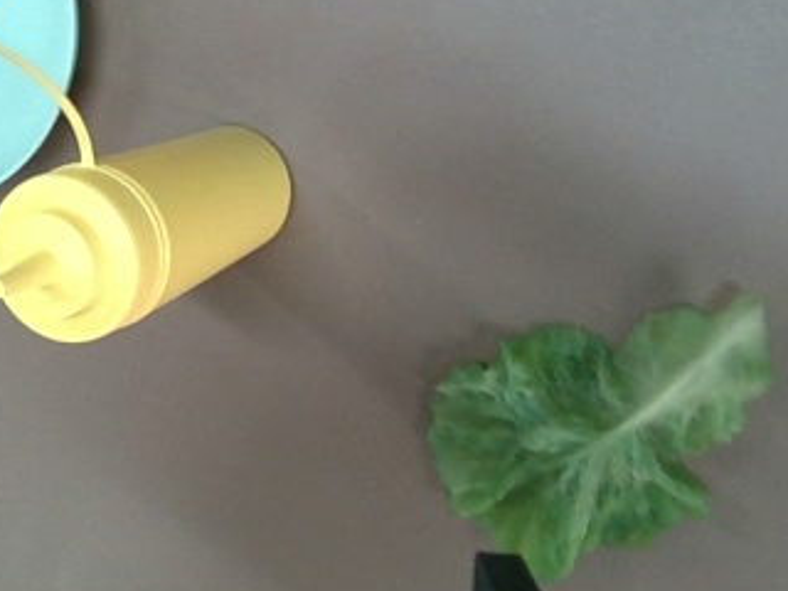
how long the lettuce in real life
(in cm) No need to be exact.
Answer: About 16 centimeters
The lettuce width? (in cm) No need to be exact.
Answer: About 11 centimeters
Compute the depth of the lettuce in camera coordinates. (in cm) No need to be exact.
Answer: About 43 centimeters
